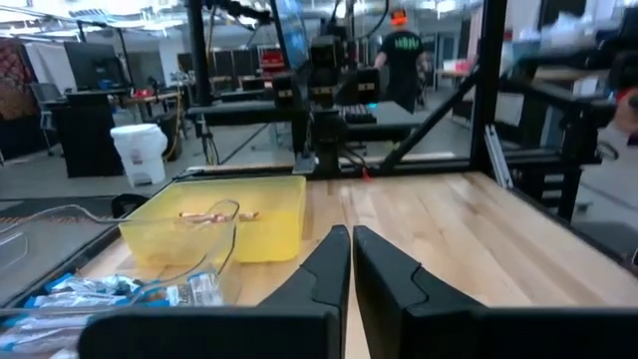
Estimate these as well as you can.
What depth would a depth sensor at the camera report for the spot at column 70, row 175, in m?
3.87 metres
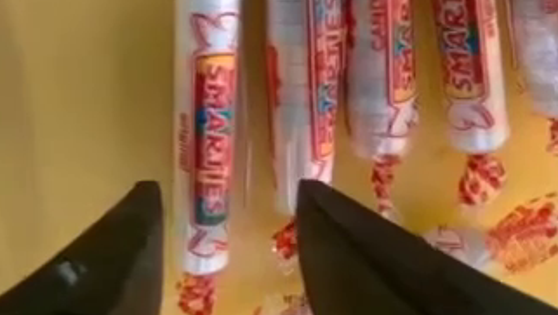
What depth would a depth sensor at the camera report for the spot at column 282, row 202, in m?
0.12 metres
